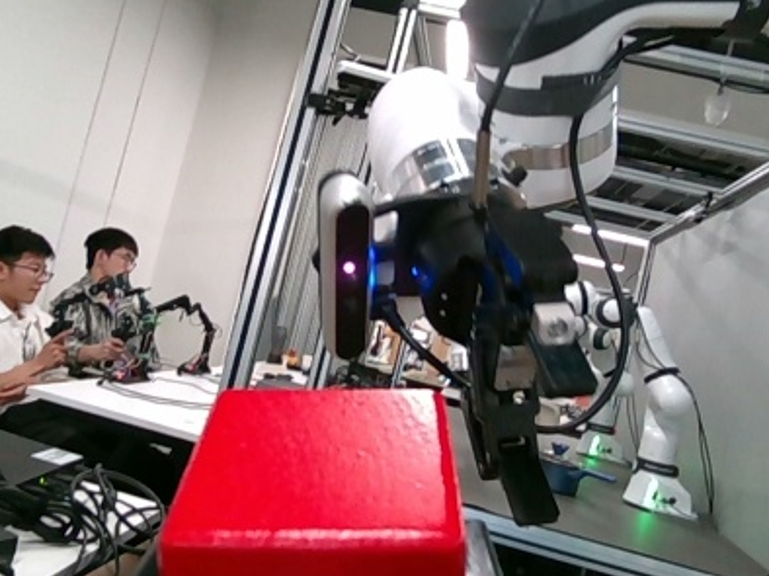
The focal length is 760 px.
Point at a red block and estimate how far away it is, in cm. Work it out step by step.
Position in the image: (315, 530)
Endpoints: (161, 562), (463, 562)
Size in the image = 463 - 161 = 302 px
Real size ≈ 4.9 cm
Distance from the camera = focal length × real size / size in the image = 760 × 4.9 / 302 = 12.3 cm
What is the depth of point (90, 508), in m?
1.04
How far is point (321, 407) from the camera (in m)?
0.16
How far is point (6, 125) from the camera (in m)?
3.33
